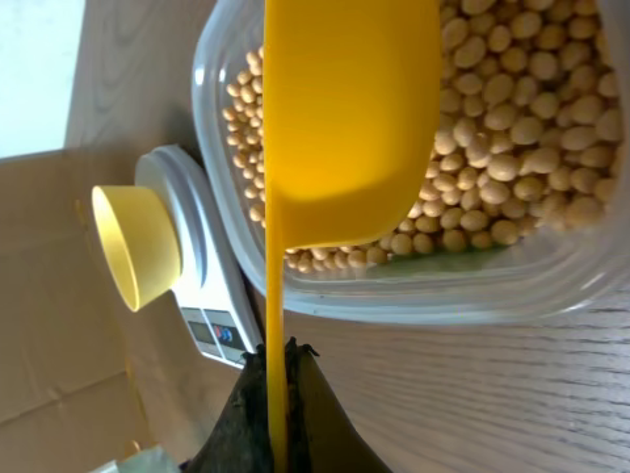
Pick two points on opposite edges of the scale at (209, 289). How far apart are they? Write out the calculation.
Real span ≈ 21.5 cm
Edges: (158, 147), (235, 365)
Span in pixels = √((235 − 158)² + (365 − 147)²) = 231 px
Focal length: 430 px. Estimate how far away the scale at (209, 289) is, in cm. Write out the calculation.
Depth = focal length × real span / span in pixels = 430 × 21.5 / 231 = 40.0 cm
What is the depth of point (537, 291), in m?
0.083
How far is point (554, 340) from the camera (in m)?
0.158
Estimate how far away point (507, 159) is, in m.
0.109
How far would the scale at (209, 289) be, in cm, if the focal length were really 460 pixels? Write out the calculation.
Depth = focal length × real span / span in pixels = 460 × 21.5 / 231 = 42.8 cm
